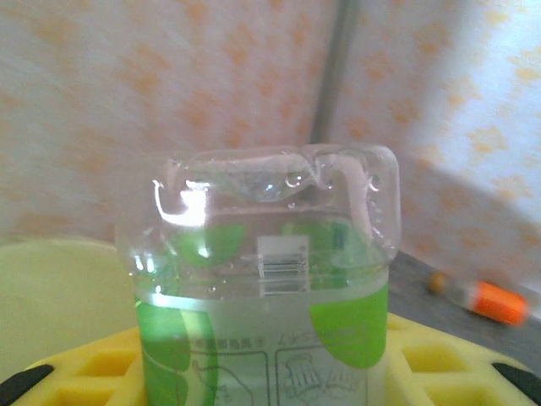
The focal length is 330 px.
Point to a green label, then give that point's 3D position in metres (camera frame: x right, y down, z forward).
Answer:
(352, 330), at (0.015, 0.022, 0.059)

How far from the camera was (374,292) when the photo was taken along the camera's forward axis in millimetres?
61

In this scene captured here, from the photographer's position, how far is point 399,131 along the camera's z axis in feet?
2.034

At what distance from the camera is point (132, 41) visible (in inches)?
11.51

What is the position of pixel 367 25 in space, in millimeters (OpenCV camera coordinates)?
(172, -304, 564)

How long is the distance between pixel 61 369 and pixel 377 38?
63.3 centimetres

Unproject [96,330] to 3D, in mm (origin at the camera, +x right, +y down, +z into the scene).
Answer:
(-188, 140, 365)

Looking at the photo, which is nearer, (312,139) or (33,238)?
(33,238)

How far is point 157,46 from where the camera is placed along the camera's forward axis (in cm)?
31.5

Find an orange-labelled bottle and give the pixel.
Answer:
(494,302)

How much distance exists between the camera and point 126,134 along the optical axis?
0.333 metres

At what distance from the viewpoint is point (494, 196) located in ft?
1.891

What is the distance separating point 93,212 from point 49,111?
0.383 ft

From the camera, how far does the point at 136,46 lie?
298 mm

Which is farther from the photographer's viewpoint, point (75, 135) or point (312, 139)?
point (312, 139)

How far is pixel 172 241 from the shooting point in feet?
0.198

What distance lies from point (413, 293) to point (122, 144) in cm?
57.9

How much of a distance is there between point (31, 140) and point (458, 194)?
647mm

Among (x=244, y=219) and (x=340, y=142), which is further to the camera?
(x=340, y=142)
